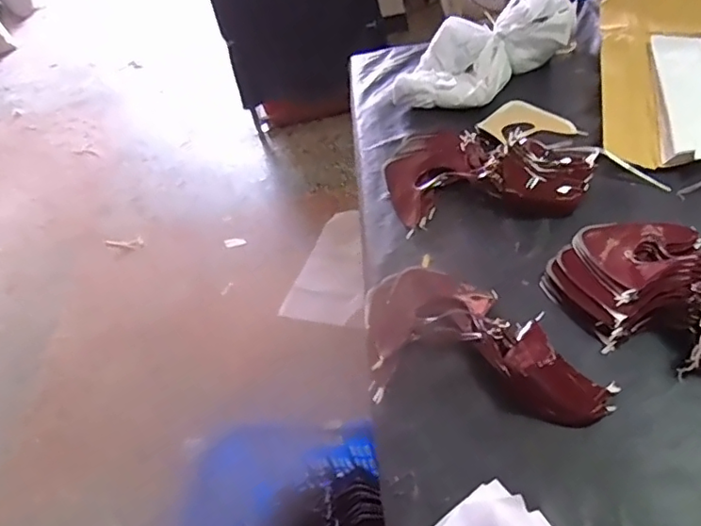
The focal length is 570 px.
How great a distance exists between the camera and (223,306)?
181.5 centimetres

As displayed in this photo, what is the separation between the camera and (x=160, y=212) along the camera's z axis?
7.209 feet

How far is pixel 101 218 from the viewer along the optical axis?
2241 millimetres

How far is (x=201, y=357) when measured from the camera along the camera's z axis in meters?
1.707

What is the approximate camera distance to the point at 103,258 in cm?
206.9

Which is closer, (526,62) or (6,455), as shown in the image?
(526,62)

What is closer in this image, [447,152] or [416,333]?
[416,333]

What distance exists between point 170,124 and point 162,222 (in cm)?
70.3

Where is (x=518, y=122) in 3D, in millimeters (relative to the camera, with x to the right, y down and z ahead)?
(316, -262, 1037)

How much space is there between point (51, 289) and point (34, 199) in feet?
1.838

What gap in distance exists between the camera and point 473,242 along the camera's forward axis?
2.917 feet

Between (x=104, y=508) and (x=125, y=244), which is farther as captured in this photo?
(x=125, y=244)

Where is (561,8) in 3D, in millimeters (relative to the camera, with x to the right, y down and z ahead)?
(431, -519, 1129)

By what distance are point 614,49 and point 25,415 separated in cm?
172.8

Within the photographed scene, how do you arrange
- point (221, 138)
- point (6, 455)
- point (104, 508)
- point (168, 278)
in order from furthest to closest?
point (221, 138) > point (168, 278) > point (6, 455) > point (104, 508)

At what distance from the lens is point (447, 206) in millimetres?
942

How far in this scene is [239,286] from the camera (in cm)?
186.2

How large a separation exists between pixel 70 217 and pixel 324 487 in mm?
1592

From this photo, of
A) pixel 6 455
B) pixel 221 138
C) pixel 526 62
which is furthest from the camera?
pixel 221 138

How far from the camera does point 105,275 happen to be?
6.581 feet

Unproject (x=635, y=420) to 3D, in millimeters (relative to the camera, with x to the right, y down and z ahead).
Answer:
(322, 178, 599)

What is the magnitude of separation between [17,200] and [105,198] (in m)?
0.341

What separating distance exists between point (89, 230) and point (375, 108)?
1417mm
